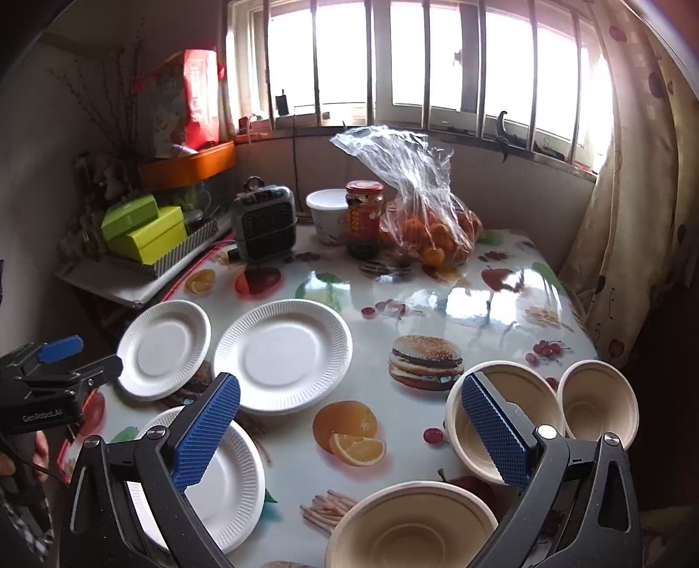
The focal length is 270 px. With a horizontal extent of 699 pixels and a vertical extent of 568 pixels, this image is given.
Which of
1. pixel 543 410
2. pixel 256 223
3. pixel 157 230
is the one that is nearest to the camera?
pixel 543 410

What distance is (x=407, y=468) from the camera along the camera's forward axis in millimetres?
216

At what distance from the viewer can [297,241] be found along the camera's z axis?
55.8cm

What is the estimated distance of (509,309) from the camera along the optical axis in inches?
14.93

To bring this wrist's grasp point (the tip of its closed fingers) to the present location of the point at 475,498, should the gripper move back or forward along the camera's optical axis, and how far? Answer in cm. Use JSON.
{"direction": "forward", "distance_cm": 2.0}

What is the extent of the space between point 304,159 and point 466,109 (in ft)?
1.573

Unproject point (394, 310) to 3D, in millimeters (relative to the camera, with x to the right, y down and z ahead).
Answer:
(66, 20, 386)

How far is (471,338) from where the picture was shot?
0.339m

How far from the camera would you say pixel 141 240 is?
44.9cm

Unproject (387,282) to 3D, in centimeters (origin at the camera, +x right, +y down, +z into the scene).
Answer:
(6.4, -2.4, 43.8)

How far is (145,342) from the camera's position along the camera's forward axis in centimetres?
32.7

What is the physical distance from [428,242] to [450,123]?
387mm

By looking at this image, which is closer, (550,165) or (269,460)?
(269,460)

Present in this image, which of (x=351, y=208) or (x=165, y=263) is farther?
(x=165, y=263)

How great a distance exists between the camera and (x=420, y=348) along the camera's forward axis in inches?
13.05

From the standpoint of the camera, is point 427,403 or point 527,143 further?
point 527,143

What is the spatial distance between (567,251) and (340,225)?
671 millimetres

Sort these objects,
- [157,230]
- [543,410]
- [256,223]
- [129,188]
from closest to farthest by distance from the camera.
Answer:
[543,410] < [256,223] < [157,230] < [129,188]

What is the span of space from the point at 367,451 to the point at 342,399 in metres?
0.067

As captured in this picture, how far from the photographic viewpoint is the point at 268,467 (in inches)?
8.54

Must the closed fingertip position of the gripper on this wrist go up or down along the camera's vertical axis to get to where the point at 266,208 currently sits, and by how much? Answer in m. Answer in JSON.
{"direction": "up", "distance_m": 0.187}

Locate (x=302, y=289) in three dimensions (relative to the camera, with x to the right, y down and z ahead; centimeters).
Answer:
(-7.5, -1.3, 43.0)

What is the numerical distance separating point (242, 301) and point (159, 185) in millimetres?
511

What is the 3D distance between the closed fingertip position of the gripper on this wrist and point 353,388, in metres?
0.174

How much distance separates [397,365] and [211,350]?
0.250 meters

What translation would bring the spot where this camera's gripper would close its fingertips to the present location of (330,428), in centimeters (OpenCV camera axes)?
(-2.0, 9.8, 12.4)

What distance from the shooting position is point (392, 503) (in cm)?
16.6
